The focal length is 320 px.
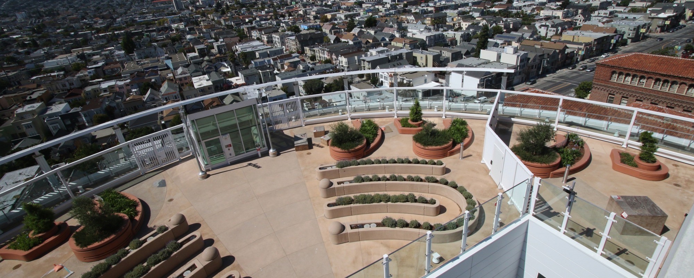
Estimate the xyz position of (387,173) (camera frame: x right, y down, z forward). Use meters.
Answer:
(1.25, 1.06, 9.96)

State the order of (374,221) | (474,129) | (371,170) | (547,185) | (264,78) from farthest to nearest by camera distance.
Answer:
(264,78)
(474,129)
(371,170)
(374,221)
(547,185)

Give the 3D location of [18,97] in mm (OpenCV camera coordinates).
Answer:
(-73894, -9417, 72625)

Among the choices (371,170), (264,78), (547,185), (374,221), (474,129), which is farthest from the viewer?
(264,78)

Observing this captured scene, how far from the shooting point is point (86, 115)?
201 feet

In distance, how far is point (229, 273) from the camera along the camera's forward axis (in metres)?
6.70

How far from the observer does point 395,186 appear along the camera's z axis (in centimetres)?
929

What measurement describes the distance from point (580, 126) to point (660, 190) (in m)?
3.30

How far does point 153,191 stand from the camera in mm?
10180

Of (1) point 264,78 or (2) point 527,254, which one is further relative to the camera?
(1) point 264,78

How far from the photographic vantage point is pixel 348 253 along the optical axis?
7.58 metres

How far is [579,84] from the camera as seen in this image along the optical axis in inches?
1980

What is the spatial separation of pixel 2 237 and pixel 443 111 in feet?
46.0

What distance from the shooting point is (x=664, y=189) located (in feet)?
26.1

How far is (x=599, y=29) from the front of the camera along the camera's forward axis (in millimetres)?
77000

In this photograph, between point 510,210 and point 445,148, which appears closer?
point 510,210

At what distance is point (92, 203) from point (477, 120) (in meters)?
12.4

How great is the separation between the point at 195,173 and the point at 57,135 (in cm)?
6948

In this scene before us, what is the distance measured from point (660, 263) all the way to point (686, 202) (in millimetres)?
4246

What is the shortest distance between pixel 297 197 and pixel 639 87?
36.5 metres

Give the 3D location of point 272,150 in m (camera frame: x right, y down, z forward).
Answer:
(-2.69, 0.43, 11.61)

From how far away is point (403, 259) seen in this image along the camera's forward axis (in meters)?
5.33

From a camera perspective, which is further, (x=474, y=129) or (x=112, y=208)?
(x=474, y=129)
